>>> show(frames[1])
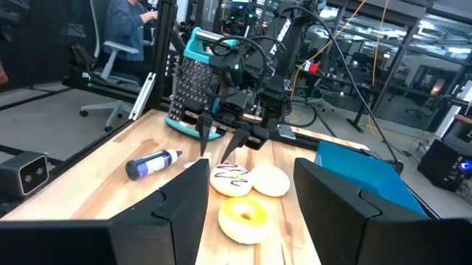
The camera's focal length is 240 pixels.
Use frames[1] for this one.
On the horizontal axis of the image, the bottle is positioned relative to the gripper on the left.
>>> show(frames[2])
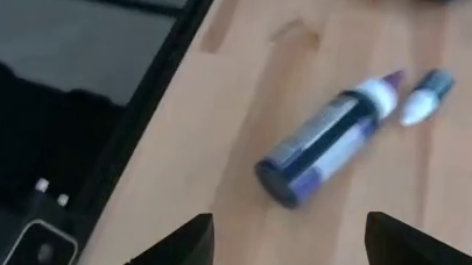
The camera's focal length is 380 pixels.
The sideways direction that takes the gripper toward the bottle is right.
